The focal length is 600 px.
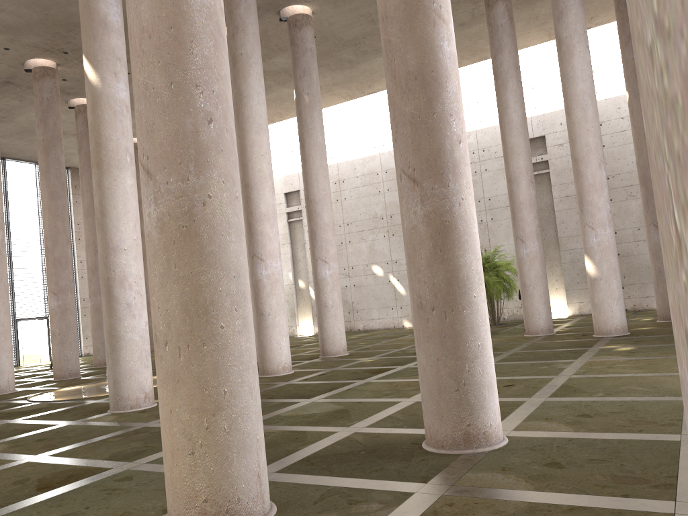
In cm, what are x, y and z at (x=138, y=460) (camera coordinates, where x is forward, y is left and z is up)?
(698, 241, -237)

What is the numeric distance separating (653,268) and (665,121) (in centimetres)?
1946

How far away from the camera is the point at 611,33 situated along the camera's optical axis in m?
23.1

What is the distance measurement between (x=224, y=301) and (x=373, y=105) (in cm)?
2506

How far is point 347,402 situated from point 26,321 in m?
39.7

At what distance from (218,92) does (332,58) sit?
1829 cm

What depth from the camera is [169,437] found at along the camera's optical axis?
4.50 m

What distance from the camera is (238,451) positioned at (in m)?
4.49

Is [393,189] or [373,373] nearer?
[373,373]

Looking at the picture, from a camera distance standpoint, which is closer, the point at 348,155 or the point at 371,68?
the point at 371,68

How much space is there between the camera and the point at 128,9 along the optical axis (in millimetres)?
4805

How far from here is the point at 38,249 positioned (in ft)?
102

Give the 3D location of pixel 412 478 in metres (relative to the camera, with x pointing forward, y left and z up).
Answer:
(5.25, -0.61, -1.94)

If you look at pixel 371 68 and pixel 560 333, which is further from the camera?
pixel 371 68

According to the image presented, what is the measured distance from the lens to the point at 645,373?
9.18 m

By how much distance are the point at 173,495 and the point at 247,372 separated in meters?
1.05

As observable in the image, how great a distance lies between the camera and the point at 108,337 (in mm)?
11010

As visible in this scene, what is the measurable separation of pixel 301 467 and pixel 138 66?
13.1 ft

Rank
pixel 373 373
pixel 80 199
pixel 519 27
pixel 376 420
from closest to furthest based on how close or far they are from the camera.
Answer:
pixel 376 420 → pixel 373 373 → pixel 519 27 → pixel 80 199

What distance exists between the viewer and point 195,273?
4495 mm

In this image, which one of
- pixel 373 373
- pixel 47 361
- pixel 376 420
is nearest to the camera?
pixel 376 420

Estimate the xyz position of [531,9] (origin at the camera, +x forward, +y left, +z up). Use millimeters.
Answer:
(19705, -6188, 8232)

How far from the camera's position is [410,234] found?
20.4 ft
